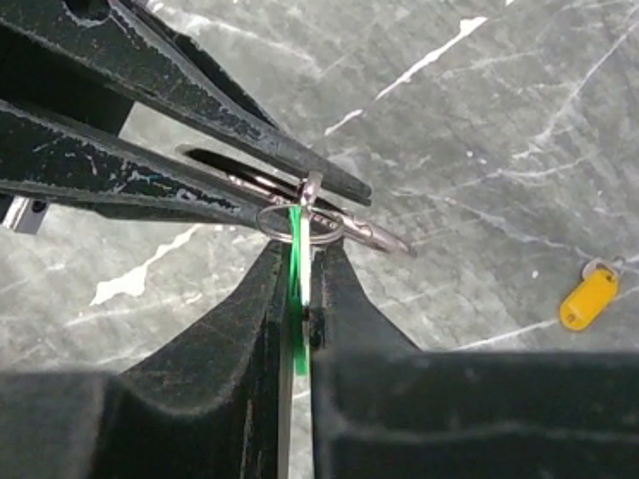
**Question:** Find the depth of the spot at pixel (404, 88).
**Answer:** 45.7 centimetres

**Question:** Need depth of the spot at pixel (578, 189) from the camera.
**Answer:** 46.7 centimetres

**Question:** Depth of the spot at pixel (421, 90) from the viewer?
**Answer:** 45.9 centimetres

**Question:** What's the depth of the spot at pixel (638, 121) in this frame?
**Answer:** 47.3 centimetres

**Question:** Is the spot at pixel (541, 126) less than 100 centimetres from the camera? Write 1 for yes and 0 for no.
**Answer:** 1

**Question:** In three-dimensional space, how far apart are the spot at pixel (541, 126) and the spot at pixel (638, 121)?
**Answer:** 7.3 centimetres

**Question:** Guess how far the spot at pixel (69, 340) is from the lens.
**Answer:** 43.3 centimetres

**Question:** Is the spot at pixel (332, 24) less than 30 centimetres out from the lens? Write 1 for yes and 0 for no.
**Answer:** 0

